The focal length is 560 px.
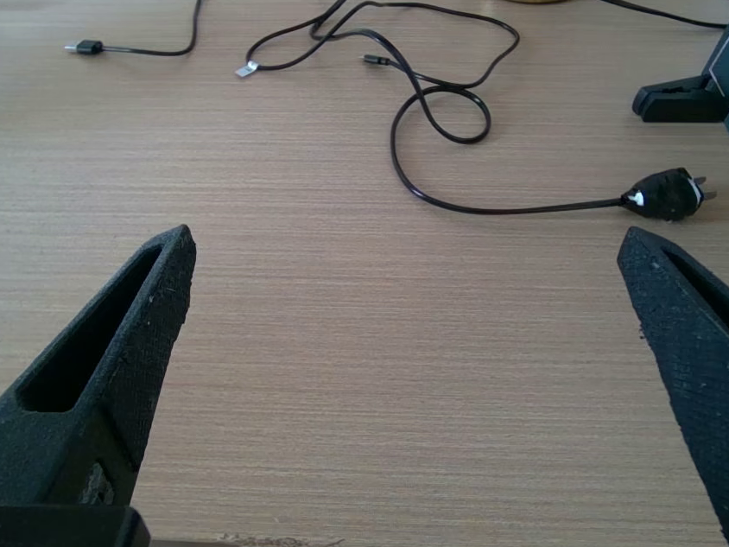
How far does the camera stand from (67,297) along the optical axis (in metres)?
0.318

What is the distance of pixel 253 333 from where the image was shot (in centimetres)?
30.3

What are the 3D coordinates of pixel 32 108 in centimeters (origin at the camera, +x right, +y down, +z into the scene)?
(-25.3, -12.5, 41.6)

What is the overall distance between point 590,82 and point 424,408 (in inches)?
11.59

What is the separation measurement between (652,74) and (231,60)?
333mm

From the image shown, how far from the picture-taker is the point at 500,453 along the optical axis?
0.265 m

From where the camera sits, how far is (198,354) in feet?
0.971

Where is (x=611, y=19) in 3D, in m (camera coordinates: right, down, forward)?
(0.211, -0.217, 0.469)

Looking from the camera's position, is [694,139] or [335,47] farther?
[335,47]

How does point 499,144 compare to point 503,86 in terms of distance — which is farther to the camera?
point 503,86

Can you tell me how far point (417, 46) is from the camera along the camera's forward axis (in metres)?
0.452

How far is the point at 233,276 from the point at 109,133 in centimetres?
16.7

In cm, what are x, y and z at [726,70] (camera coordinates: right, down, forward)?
(26.1, -14.6, 39.4)

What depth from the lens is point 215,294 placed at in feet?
1.041

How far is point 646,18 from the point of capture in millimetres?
468

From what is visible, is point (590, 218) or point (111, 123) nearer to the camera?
point (590, 218)

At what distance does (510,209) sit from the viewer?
352 mm

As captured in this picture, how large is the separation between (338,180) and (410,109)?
3.47 inches

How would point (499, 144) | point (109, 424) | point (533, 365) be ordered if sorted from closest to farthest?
point (109, 424)
point (533, 365)
point (499, 144)

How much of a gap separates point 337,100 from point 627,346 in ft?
0.854

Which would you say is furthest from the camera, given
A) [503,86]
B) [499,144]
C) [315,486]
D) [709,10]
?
[709,10]

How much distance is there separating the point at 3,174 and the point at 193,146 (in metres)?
0.130

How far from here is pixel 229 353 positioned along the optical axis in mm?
296
